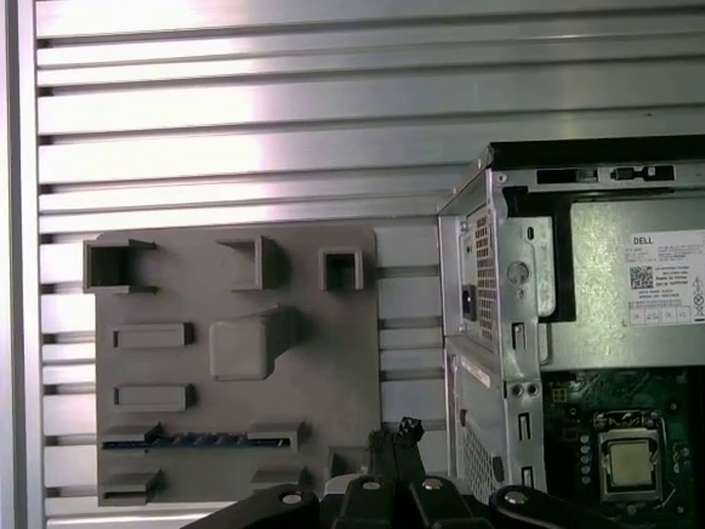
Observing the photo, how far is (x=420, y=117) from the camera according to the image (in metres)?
0.377

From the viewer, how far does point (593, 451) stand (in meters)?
0.343

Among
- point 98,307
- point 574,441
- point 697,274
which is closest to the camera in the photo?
point 697,274

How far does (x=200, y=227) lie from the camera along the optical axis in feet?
1.250

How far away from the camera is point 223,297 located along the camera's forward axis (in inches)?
14.57

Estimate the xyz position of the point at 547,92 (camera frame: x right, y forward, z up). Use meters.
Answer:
(0.155, 0.375, 0.136)

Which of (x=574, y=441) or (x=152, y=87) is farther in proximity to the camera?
(x=152, y=87)

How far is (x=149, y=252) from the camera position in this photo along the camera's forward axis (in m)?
0.375

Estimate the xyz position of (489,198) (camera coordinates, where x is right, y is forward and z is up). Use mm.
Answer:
(60, 210, 29)

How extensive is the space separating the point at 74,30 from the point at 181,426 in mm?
329

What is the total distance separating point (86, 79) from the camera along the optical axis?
1.279 ft

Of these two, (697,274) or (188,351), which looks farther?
(188,351)

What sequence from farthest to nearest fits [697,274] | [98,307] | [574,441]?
[98,307]
[574,441]
[697,274]

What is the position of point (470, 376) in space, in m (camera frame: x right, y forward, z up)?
(0.067, 0.272, -0.064)

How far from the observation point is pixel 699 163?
204 mm

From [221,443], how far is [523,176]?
27.7 centimetres

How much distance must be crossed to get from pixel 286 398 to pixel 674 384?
28.9cm

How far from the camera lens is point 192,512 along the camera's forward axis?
370 millimetres

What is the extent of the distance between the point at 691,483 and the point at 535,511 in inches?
13.27

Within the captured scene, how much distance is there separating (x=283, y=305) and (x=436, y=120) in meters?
0.187

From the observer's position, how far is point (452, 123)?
14.82 inches

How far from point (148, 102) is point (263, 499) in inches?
14.38

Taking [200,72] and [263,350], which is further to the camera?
[200,72]
